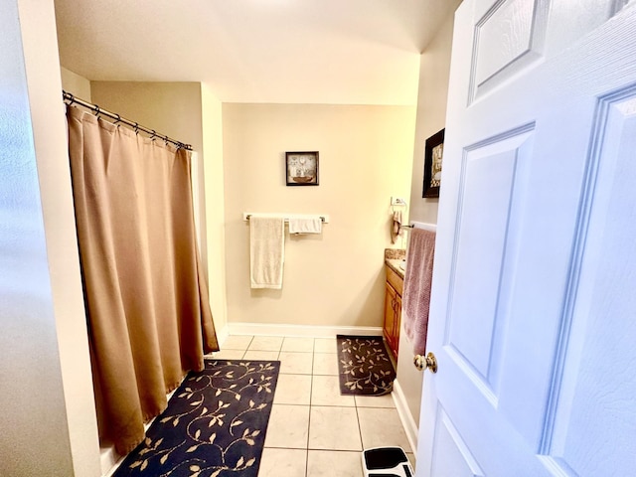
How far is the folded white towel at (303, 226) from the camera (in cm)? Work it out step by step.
Edge pixels: (288, 225), (322, 225)
Physical span ~ 34.5 cm
Span in the image = 322 - 288 = 34 px
Focal length ~ 250 px
Depth = focal length * physical span / span in the image = 250 * 34.5 / 34 = 253.7 cm
